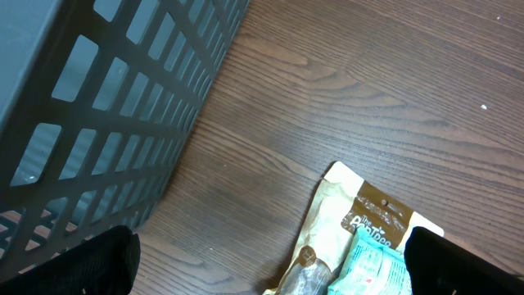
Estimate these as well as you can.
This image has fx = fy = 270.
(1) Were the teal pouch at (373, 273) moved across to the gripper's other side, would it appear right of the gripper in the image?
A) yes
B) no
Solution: B
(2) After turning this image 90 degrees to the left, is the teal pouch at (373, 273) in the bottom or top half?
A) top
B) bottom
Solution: A
